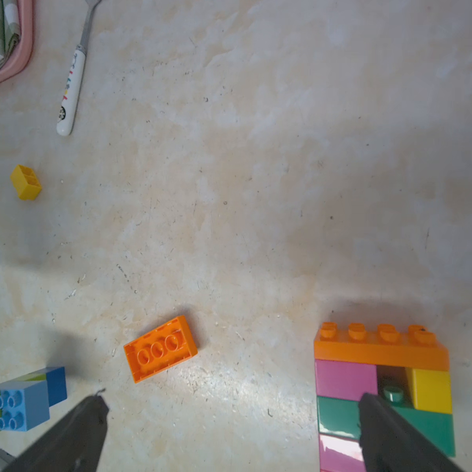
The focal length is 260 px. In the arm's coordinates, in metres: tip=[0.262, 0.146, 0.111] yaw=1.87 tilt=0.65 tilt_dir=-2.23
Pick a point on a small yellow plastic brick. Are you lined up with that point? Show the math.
Small yellow plastic brick: pixel (26, 182)
Where the gripper would land if it went straight down: (291, 335)
Offset right in the image: about -0.283 m
Offset up in the image: about 0.129 m
Image right, in the arm's axes = (cos(yaw), sin(yaw)) = (cos(1.87), sin(1.87)) = (-0.295, 0.956)
Image up, in the arm's axes = (-sin(yaw), cos(yaw)) = (-0.956, -0.295)
Move = offset right * image right + offset up * image up = -0.283 * (-0.295, 0.956) + 0.129 * (-0.956, -0.295) = (-0.040, -0.309) m
Target = tip + move = (0.262, 0.146) + (-0.040, -0.309) = (0.222, -0.163) m
Length of the move = sqrt((-0.040)^2 + (-0.309)^2) = 0.312 m
Lined up (within 0.02 m)? 0.312 >= 0.02, so no
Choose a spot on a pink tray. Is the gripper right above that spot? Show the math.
Pink tray: pixel (26, 44)
Where the gripper would land if it went straight down: (291, 335)
Offset right in the image: about -0.299 m
Offset up in the image: about 0.283 m
Image right, in the arm's axes = (cos(yaw), sin(yaw)) = (cos(1.87), sin(1.87)) = (-0.295, 0.956)
Image up, in the arm's axes = (-sin(yaw), cos(yaw)) = (-0.956, -0.295)
Move = offset right * image right + offset up * image up = -0.299 * (-0.295, 0.956) + 0.283 * (-0.956, -0.295) = (-0.182, -0.369) m
Target = tip + move = (0.262, 0.146) + (-0.182, -0.369) = (0.080, -0.223) m
Length of the move = sqrt((-0.182)^2 + (-0.369)^2) = 0.411 m
Lined up (within 0.02 m)? 0.411 >= 0.02, so no
